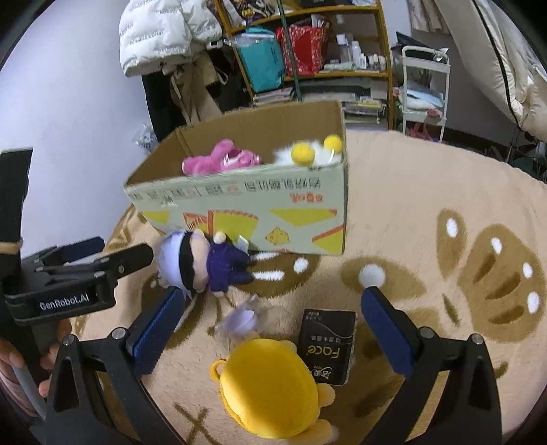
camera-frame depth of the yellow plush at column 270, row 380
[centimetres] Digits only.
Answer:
11.6
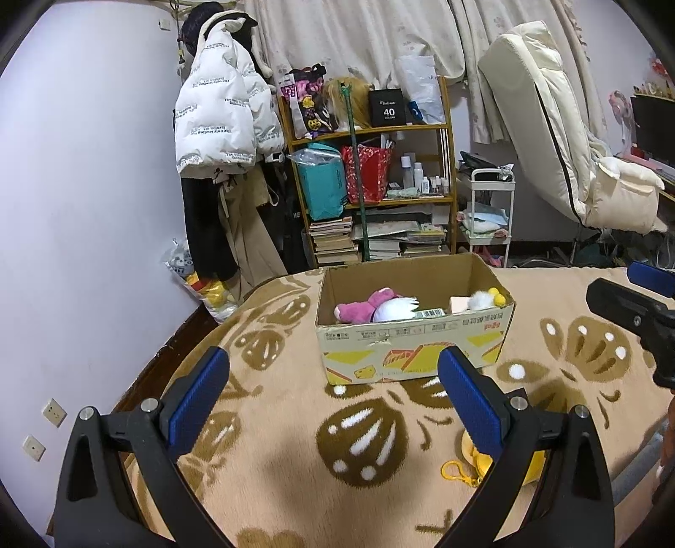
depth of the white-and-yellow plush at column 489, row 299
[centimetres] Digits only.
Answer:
27.9
